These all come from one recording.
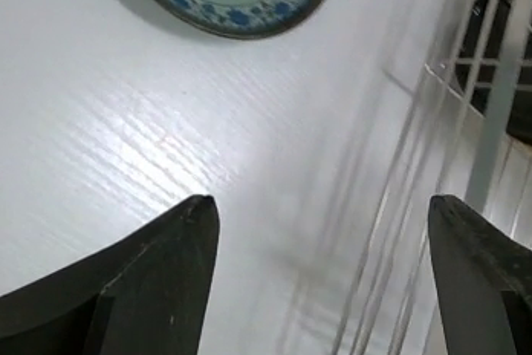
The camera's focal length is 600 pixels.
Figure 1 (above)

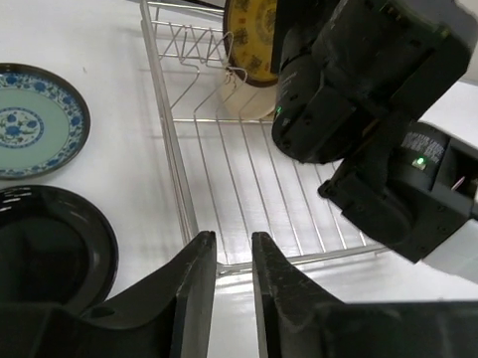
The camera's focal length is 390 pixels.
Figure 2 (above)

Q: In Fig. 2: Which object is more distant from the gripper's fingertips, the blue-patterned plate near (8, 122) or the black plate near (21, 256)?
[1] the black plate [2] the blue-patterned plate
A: [2]
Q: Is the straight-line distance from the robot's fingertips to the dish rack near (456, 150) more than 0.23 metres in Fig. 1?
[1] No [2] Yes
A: [2]
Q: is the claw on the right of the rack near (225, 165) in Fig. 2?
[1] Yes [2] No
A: [1]
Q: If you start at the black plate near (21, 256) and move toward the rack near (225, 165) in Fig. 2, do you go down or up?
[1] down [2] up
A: [2]
